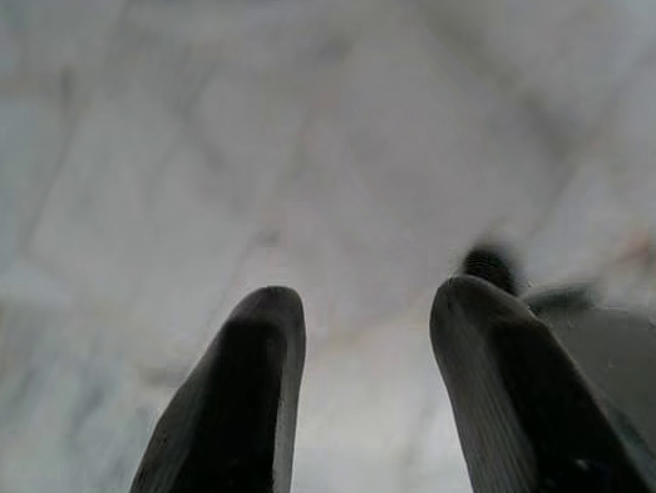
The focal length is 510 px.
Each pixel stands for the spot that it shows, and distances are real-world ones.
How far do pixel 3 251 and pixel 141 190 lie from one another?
10.54 inches

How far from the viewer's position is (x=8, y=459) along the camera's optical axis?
32.99 inches

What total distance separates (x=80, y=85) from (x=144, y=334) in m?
0.40

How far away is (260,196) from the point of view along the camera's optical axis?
0.71 m

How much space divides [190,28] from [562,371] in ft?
2.69

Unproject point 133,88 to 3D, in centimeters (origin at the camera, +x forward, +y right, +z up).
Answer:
(78.5, -29.7, 24.1)

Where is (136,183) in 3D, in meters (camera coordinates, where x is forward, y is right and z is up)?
(0.779, -0.292, 0.095)

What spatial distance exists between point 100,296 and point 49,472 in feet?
1.03

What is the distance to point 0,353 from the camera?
0.83m

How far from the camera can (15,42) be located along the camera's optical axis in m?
0.83

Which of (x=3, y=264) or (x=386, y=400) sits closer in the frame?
(x=386, y=400)

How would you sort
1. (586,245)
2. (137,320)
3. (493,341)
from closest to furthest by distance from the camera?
(493,341) < (586,245) < (137,320)

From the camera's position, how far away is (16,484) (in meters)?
0.84

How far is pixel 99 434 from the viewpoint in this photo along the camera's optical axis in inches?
31.33

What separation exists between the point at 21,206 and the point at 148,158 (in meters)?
0.24

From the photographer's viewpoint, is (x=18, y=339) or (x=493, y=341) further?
(x=18, y=339)

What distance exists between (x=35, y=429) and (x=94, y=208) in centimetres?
38.0

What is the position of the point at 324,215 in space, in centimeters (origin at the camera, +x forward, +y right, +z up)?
(68.4, -0.5, 4.1)

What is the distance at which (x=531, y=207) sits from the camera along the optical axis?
2.064 feet

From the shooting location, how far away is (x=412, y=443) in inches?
26.18

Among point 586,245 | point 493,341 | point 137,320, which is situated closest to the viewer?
point 493,341

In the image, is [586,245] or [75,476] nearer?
[586,245]

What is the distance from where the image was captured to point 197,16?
0.77m
